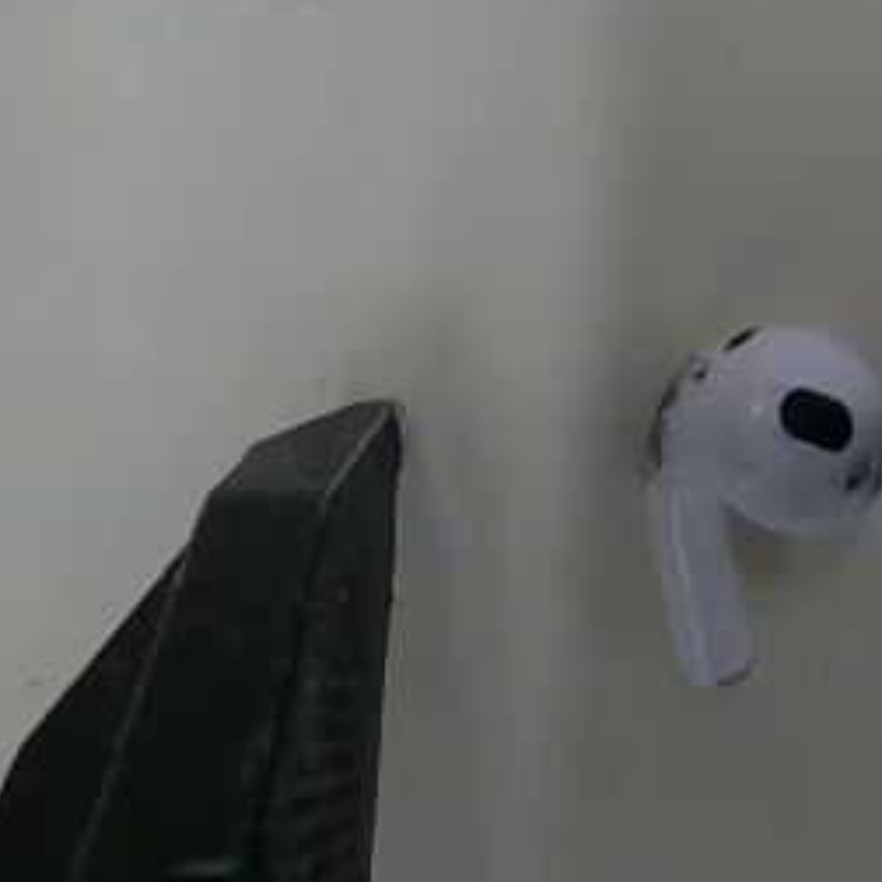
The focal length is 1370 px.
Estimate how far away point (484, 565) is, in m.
0.105
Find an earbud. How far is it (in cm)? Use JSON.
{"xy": [757, 460], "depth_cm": 10.0}
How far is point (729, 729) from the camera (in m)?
0.108
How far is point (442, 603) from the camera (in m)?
0.106
